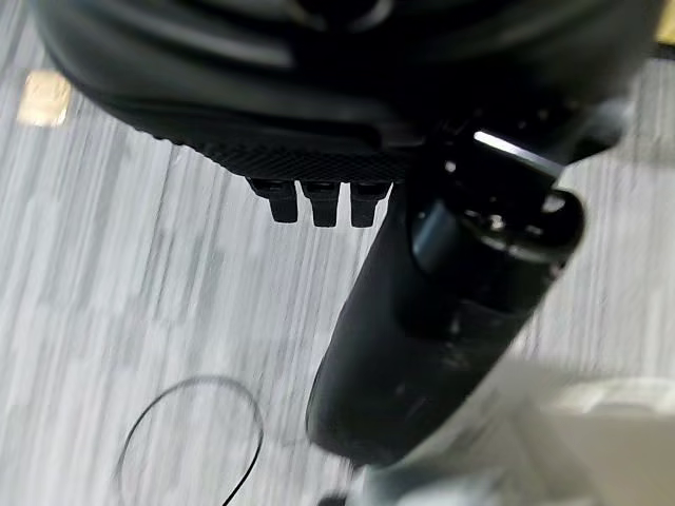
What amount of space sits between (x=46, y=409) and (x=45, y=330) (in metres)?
0.157

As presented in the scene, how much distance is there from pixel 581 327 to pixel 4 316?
1.139 meters

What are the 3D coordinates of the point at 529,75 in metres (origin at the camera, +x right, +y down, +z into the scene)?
(0.024, -0.026, 0.044)

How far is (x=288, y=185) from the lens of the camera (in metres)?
0.118

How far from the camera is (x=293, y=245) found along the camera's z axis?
2.081 ft

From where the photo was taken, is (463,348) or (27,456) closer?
(463,348)

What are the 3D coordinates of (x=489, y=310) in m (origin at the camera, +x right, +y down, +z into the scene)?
(0.024, 0.008, 0.055)

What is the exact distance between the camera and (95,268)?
647 millimetres

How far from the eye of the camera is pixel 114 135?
676 millimetres

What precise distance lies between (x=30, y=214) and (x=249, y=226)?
1.559 feet

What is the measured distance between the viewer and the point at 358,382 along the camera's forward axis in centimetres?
8.3

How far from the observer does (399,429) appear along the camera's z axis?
8.6cm

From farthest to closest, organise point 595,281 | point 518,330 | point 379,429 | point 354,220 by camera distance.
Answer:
point 595,281 > point 354,220 > point 379,429 > point 518,330

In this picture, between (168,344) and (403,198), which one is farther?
(168,344)

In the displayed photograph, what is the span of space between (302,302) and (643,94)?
797 millimetres

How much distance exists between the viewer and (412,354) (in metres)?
0.068

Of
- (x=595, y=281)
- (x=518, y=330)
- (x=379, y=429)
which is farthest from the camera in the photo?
(x=595, y=281)

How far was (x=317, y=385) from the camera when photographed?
10.4cm

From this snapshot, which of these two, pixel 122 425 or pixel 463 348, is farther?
pixel 122 425

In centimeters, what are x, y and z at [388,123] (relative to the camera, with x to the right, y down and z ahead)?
(0.6, -2.3, 5.2)

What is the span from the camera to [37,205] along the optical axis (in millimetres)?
667

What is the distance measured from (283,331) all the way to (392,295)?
58.5 centimetres

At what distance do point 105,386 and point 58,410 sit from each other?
0.363ft
